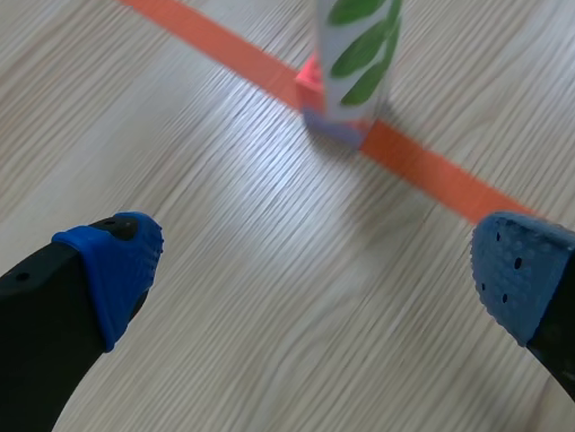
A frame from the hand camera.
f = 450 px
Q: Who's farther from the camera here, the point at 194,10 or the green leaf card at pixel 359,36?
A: the point at 194,10
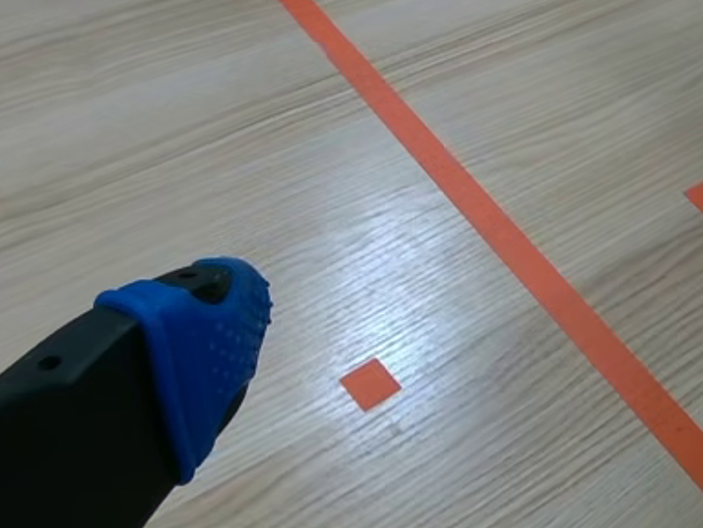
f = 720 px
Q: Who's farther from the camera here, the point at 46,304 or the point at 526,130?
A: the point at 526,130
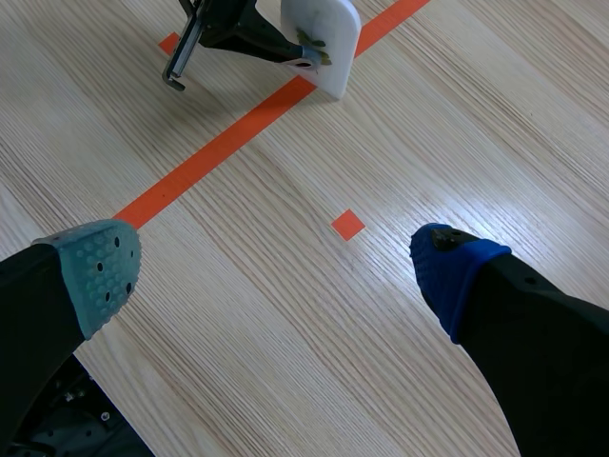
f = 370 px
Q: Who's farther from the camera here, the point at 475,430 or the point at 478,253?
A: the point at 475,430
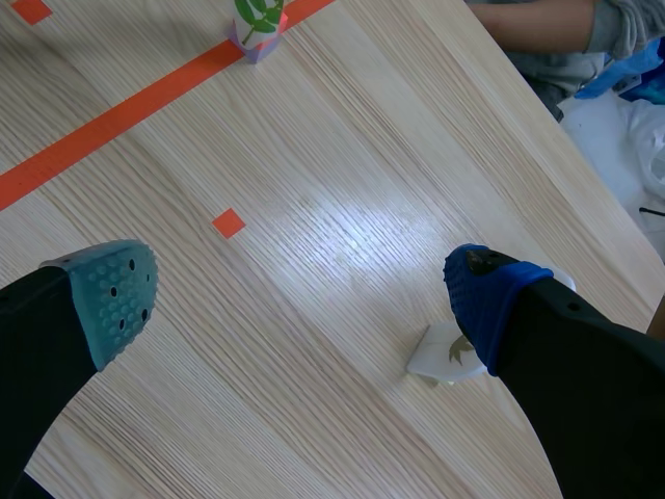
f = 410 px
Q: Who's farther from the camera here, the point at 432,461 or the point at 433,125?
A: the point at 433,125
